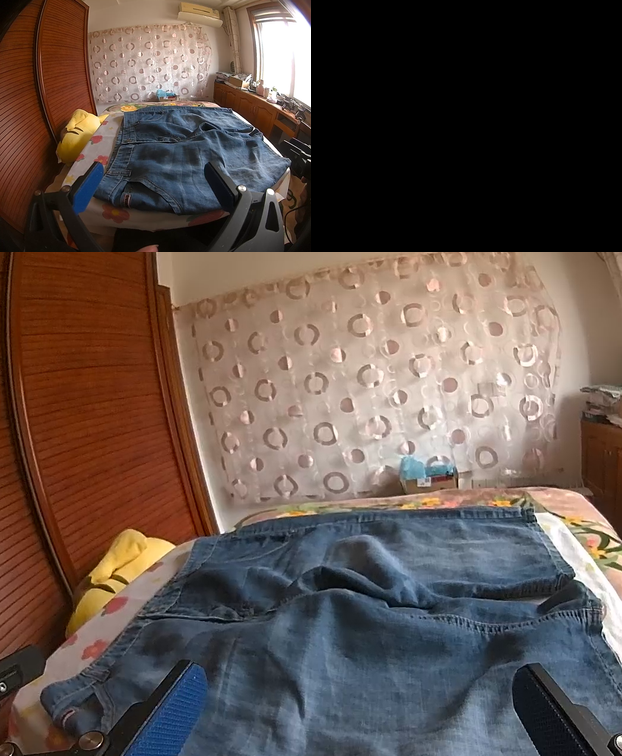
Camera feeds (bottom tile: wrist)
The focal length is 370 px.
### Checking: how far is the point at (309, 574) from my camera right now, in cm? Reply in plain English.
The camera sees the point at (309, 574) at a depth of 36.3 centimetres.

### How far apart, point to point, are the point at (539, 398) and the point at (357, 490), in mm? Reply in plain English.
The point at (539, 398) and the point at (357, 490) sit about 1277 millimetres from each other.

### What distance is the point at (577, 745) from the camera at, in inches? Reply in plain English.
The point at (577, 745) is at a depth of 2.0 inches.

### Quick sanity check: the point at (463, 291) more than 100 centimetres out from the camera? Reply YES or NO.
YES

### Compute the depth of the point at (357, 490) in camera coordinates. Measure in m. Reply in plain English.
Looking through the camera, the point at (357, 490) is about 2.289 metres away.

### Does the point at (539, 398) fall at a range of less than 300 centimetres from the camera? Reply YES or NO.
YES

